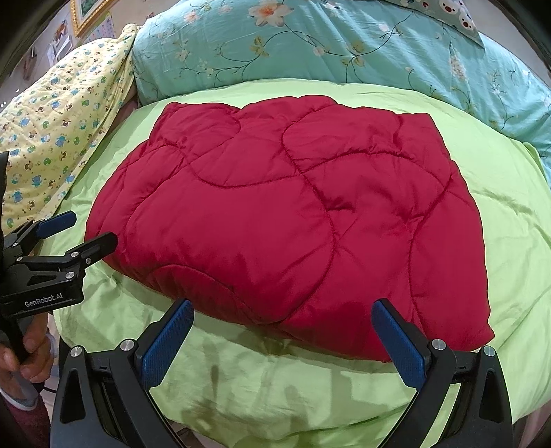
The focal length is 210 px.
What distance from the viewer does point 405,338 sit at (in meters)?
0.066

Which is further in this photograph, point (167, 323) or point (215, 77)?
point (215, 77)

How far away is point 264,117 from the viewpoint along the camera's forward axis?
262 millimetres

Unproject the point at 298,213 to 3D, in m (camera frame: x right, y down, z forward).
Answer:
(0.016, -0.007, 0.154)

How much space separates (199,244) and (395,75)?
0.617 m

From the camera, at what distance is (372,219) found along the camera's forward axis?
0.477 ft

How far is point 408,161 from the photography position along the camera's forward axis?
17.0 centimetres

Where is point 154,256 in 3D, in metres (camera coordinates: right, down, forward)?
(-0.104, 0.027, 0.162)

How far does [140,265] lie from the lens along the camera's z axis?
17.5 centimetres

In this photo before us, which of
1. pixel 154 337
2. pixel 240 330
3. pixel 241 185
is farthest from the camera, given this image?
pixel 240 330

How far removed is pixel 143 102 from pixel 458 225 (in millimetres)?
1004

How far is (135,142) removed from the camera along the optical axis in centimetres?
49.7

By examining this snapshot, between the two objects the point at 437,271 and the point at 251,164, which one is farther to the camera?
the point at 251,164

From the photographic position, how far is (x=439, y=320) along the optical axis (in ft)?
0.333

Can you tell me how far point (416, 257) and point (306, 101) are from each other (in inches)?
9.23

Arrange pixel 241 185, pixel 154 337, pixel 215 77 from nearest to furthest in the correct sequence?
pixel 154 337 < pixel 241 185 < pixel 215 77

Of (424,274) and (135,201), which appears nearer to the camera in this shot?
(424,274)

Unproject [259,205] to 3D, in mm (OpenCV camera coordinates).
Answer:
(-12, -14, 160)

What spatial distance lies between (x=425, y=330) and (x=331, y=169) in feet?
0.474

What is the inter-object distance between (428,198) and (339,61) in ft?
1.633

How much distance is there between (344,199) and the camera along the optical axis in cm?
15.6

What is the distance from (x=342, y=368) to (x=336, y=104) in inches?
11.97

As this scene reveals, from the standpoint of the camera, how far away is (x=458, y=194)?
146 mm
